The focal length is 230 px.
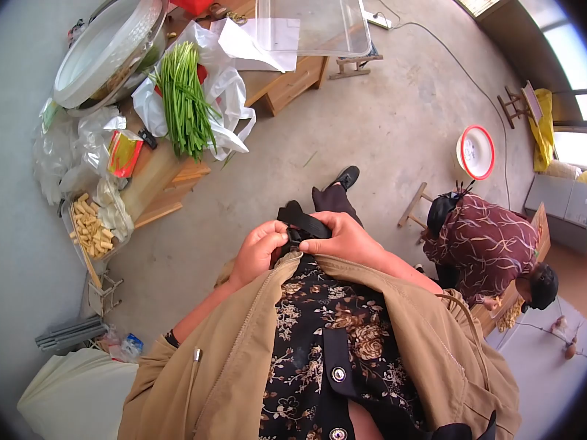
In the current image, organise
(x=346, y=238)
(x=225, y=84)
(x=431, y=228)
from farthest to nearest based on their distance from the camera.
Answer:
(x=431, y=228) → (x=225, y=84) → (x=346, y=238)

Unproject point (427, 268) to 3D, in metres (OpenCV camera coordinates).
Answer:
(0.933, 0.340, 1.344)

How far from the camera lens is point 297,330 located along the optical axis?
0.185 metres

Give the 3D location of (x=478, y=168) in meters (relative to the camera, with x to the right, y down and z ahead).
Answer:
(1.307, -0.339, 1.152)

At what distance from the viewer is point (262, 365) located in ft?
0.472

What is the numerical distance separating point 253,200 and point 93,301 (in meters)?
1.605

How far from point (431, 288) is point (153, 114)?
2.460ft

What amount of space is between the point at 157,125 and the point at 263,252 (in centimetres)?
47.8

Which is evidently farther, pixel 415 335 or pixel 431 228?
pixel 431 228

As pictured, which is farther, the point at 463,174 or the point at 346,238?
the point at 463,174

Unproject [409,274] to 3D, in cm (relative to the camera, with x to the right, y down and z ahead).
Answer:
(17.8, 8.3, 30.6)

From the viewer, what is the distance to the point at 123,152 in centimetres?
46.1

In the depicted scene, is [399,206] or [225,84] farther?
[399,206]

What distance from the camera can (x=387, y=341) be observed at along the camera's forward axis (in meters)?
0.180

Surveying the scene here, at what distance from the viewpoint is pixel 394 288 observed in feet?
0.700

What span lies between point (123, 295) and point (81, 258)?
1.369 metres

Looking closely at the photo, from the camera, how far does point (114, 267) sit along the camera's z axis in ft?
4.750

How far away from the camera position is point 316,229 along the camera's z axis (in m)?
0.324

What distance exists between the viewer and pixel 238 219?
1.310 meters

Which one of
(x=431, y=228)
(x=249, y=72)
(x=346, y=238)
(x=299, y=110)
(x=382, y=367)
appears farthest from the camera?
(x=299, y=110)

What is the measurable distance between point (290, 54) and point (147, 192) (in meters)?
0.555

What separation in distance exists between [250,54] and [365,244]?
0.463 m

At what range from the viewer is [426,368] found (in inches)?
5.33
